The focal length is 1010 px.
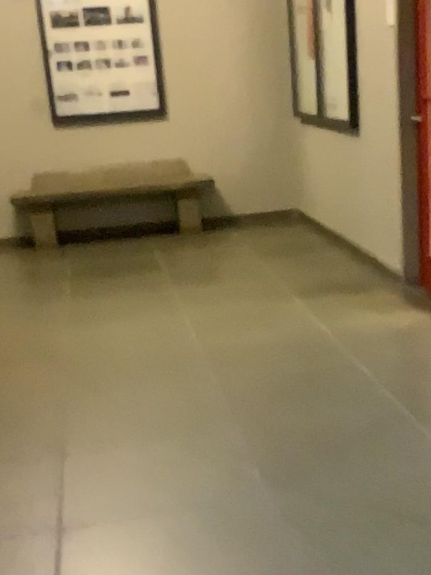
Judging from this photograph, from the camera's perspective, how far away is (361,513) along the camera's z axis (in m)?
3.12

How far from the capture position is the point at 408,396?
13.7 ft

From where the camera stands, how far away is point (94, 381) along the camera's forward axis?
186 inches

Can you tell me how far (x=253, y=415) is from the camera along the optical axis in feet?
13.5

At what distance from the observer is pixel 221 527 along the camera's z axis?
312cm

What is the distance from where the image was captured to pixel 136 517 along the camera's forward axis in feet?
10.6
